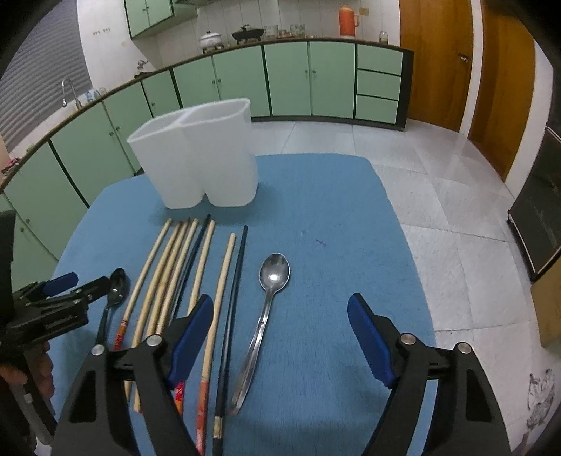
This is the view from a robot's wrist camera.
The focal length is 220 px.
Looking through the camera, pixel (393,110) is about 55.2 inches away.
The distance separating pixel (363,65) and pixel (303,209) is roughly 67.5 inches.
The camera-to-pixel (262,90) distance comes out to 61.0 inches.
